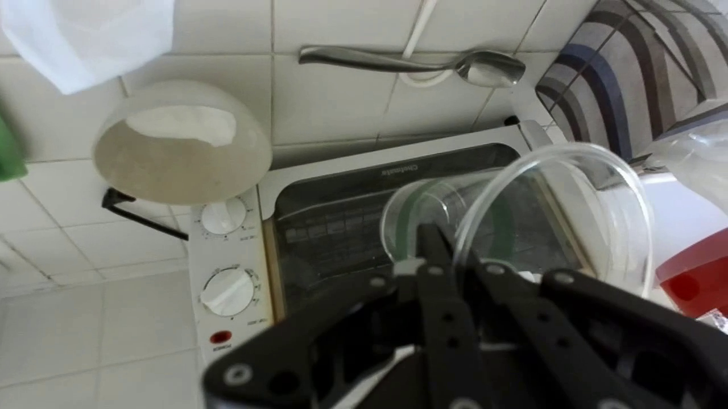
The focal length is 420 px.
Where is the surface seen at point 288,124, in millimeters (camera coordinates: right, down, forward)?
(-74, -77, 396)

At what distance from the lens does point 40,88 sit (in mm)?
308

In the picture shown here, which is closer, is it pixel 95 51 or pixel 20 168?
pixel 95 51

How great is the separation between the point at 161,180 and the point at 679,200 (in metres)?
0.501

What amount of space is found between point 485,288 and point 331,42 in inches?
10.59

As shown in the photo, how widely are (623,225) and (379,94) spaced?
25.0 centimetres

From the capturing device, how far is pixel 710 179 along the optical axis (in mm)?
332

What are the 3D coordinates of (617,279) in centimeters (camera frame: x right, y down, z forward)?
(11.9, 3.5, 19.7)

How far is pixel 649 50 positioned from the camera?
1.035ft

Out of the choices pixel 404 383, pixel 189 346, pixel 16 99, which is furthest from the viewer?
pixel 189 346

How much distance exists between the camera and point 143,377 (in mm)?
514

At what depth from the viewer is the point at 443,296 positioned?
107mm

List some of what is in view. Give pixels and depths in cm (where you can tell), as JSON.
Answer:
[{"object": "metal spoon", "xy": [364, 62], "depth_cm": 34.4}, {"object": "toaster oven door", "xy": [336, 227]}]

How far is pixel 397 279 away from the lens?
0.128m

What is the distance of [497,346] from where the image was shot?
0.321 ft

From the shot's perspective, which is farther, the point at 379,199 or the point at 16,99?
the point at 379,199

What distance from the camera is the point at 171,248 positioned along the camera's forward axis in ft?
1.762

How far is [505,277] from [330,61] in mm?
263
